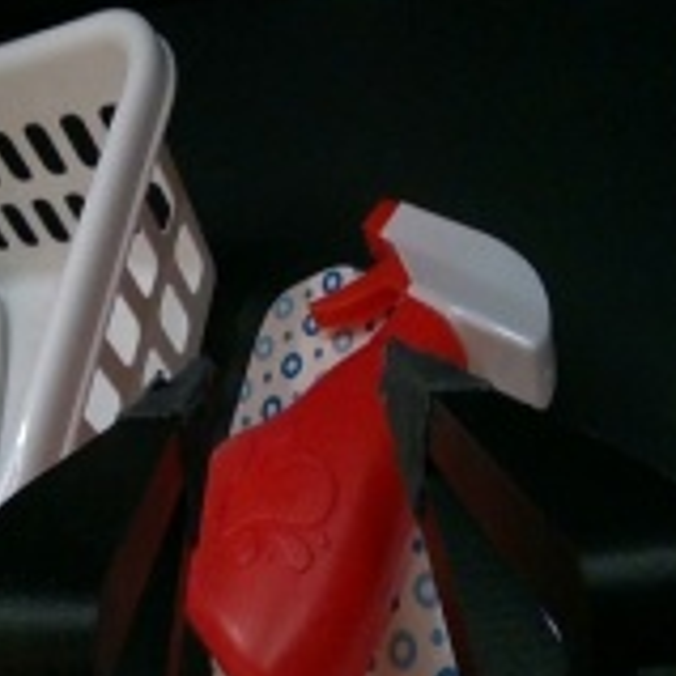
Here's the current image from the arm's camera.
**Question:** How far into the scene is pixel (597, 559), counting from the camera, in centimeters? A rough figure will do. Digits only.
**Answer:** 8

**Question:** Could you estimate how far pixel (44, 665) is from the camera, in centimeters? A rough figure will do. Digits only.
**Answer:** 7

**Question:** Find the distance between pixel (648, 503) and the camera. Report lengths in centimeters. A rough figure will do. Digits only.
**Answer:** 9

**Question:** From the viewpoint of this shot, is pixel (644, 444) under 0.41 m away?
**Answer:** Yes

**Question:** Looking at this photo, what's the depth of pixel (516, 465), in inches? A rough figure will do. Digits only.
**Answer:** 4

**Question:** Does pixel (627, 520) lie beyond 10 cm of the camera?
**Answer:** No

